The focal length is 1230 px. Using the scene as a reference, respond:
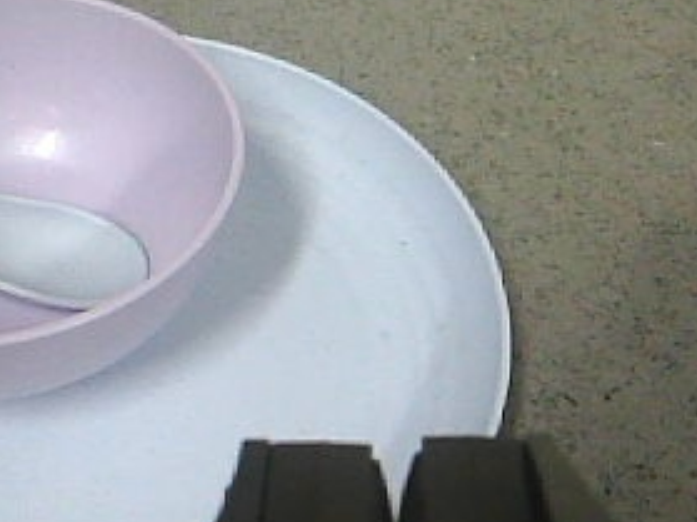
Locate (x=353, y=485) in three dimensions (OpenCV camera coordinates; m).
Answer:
(0.000, 0.017, 0.097)

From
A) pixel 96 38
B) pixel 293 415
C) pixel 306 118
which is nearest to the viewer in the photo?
pixel 293 415

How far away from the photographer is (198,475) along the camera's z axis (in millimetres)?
322

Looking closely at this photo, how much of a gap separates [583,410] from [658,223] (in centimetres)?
8.6

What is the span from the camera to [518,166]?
42.2cm

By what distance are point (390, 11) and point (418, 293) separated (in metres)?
0.152

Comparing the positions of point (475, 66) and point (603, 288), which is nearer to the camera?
point (603, 288)

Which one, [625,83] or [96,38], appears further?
[625,83]

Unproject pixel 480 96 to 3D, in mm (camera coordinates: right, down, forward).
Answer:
(48, -60, 444)

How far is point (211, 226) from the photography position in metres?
0.303

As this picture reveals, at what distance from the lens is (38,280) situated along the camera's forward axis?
1.162ft

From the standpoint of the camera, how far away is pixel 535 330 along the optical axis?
0.374 m

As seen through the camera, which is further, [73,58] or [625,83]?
[625,83]

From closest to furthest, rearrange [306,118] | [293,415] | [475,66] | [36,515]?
[36,515]
[293,415]
[306,118]
[475,66]

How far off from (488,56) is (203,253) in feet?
0.637

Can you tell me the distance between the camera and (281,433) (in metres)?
0.334

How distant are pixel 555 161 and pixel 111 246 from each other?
157 mm

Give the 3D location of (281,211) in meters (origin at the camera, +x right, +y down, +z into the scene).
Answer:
(-0.021, -0.015, 0.380)

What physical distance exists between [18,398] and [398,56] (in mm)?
197

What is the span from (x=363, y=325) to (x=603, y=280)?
0.275 ft

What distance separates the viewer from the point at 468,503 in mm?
97

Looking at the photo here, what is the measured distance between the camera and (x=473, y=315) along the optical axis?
0.349 meters

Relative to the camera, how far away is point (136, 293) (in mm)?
289
